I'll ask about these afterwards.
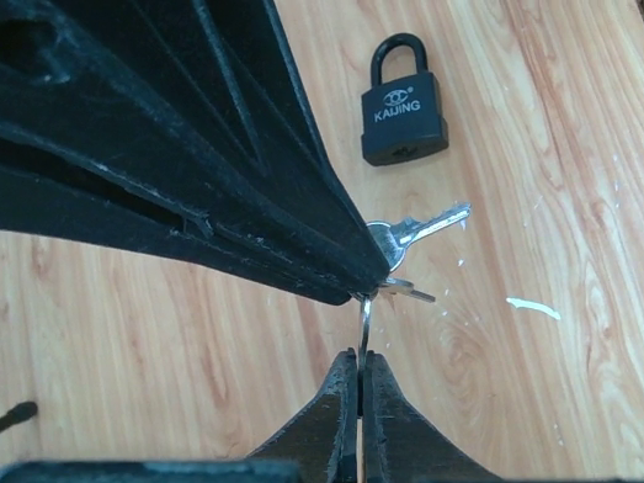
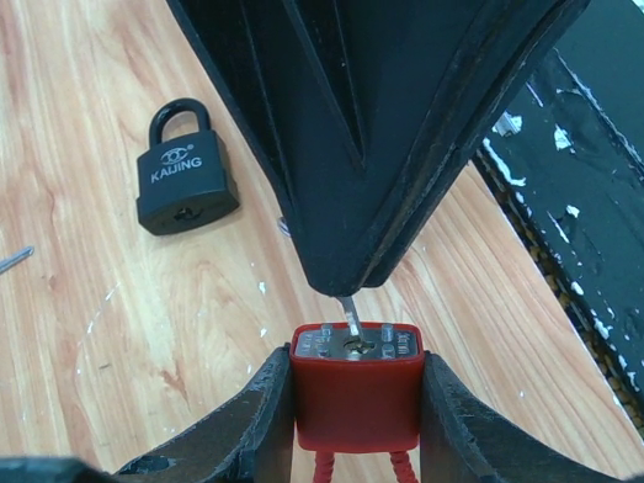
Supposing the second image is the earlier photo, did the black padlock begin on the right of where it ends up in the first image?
No
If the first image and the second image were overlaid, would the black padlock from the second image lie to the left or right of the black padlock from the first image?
Left
